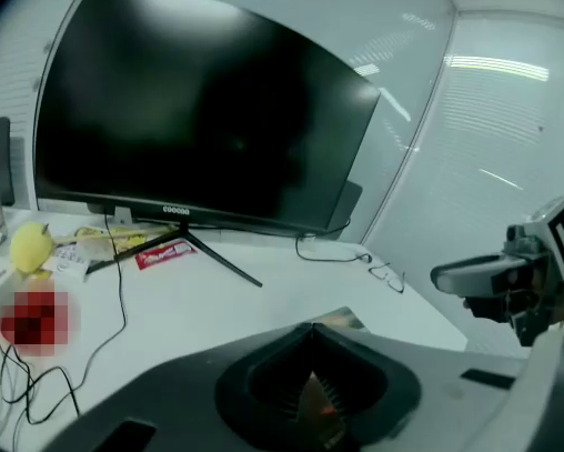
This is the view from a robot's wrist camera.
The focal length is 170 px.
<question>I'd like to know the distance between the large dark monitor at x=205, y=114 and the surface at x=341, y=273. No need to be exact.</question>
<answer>Approximately 0.49 metres.</answer>
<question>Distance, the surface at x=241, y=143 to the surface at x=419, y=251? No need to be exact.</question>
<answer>Approximately 0.72 metres.</answer>
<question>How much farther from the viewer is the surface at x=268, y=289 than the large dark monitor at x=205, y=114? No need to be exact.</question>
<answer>Approximately 0.10 metres.</answer>
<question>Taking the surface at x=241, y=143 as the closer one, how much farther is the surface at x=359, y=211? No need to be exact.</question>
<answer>Approximately 0.42 metres.</answer>
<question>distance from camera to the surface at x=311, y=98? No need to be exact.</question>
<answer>Approximately 0.26 metres.</answer>
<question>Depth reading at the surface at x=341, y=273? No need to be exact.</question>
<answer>Approximately 0.46 metres.</answer>
